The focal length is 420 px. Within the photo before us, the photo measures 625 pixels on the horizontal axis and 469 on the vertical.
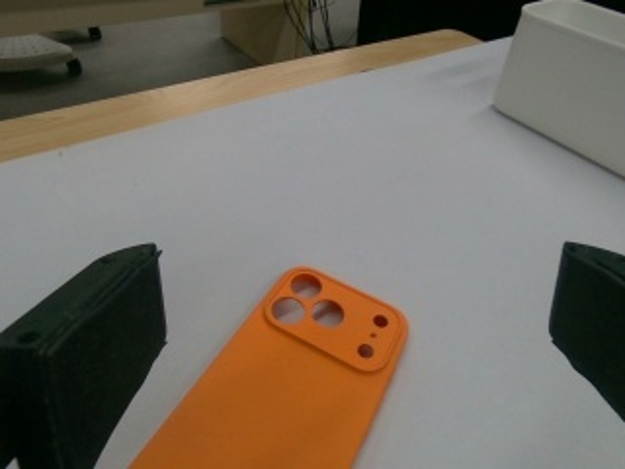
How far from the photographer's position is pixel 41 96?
1439 millimetres

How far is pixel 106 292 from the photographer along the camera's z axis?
71mm

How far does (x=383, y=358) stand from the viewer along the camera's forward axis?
20.1cm

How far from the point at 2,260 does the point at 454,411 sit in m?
0.249

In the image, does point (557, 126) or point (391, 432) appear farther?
point (557, 126)

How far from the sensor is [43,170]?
0.943 feet

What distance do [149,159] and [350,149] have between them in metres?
0.157

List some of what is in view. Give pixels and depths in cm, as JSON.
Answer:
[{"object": "orange phone case", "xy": [290, 389], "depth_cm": 18.6}]

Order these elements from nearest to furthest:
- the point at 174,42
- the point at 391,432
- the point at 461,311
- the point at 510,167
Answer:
the point at 391,432
the point at 461,311
the point at 510,167
the point at 174,42

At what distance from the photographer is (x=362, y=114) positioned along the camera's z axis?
0.392m

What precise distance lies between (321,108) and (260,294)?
0.220 m

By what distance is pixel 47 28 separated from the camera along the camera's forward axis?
1121mm

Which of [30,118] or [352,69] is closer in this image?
[30,118]

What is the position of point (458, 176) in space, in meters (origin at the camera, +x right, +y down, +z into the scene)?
(0.116, -0.046, 0.337)

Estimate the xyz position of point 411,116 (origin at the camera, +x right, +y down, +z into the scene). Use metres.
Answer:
(0.094, -0.112, 0.401)

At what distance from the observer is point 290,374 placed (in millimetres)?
192

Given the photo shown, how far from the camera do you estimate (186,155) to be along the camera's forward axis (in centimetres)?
31.8

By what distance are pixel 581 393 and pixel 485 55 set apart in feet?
1.495
